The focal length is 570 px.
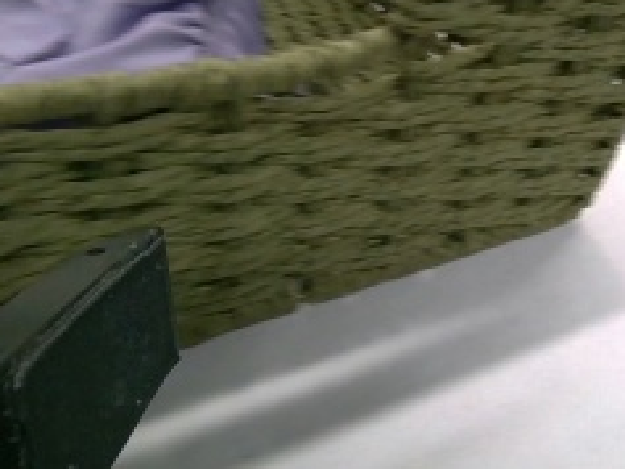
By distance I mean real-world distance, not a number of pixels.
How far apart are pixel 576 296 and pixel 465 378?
50 mm

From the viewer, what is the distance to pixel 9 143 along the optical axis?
98mm

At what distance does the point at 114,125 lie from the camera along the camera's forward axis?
103 millimetres

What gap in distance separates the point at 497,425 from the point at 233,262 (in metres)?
0.077

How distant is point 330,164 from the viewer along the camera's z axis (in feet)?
0.419

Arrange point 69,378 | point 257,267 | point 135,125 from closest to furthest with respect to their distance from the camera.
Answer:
point 69,378, point 135,125, point 257,267

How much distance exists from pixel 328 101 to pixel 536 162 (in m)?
0.073

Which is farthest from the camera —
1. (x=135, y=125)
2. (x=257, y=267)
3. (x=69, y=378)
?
(x=257, y=267)

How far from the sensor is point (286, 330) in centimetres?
15.6

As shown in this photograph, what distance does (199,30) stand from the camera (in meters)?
0.250

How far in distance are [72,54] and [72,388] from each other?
0.202 m

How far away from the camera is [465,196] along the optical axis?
0.154 m

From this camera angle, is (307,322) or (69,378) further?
(307,322)

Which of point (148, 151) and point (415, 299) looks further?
point (415, 299)

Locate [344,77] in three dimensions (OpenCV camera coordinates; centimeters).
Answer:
(0.7, -3.1, 11.4)

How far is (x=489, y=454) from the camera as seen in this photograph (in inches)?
5.27

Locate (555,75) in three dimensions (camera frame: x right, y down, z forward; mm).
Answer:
(61, -40, 137)

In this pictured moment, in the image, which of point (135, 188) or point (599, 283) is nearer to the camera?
point (135, 188)

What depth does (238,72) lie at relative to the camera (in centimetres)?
10.5

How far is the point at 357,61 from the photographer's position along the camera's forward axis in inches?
4.45

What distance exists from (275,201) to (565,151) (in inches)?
3.51

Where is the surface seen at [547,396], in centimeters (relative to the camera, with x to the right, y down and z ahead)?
(6.2, 4.3, 14.5)
